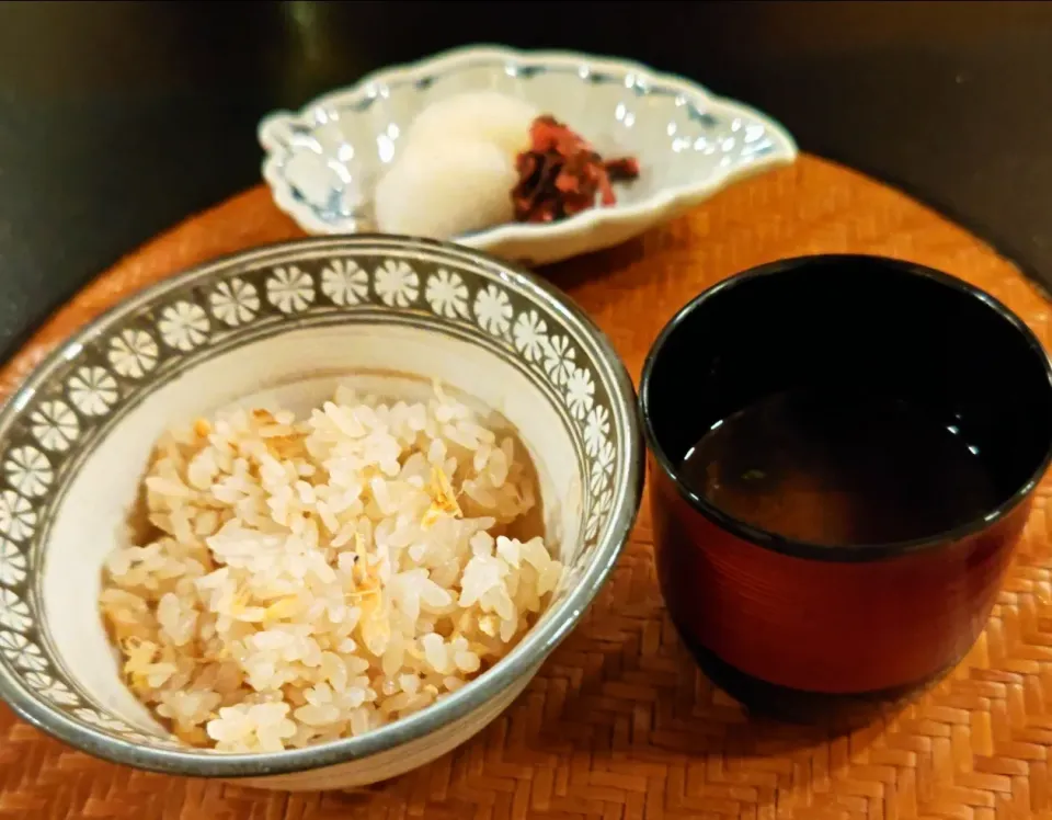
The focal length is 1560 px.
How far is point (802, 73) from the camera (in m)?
0.51
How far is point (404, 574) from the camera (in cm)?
29.6
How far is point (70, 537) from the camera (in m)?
0.30
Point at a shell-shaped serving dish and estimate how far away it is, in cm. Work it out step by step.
Pixel: (561, 87)
Endpoints: (263, 144), (789, 139)
Apparent size = sqrt((789 - 263)^2 + (144 - 139)^2) = 526 px
True size ≈ 14.5 cm
Depth = focal length * true size / apparent size = 1560 * 14.5 / 526 = 43.0 cm
